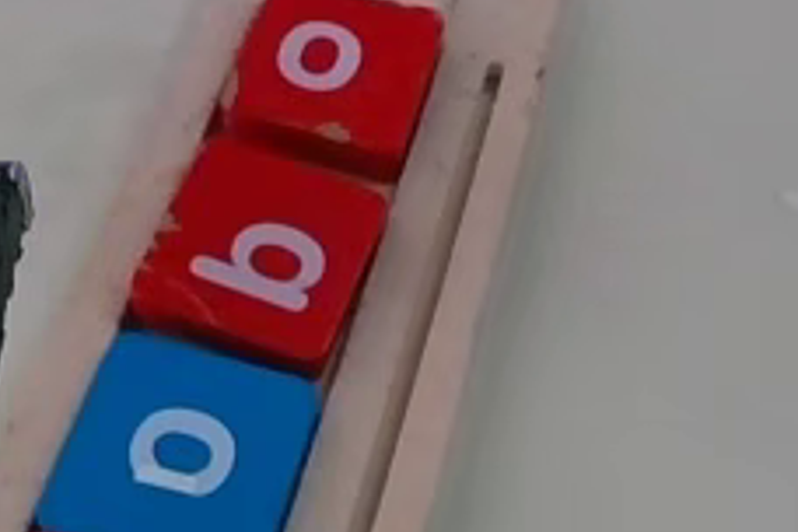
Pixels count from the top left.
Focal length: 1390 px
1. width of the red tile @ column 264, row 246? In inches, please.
1.2
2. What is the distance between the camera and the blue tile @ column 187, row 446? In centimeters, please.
18.7
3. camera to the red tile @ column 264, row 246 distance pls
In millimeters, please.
206
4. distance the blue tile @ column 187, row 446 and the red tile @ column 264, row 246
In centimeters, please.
3.3
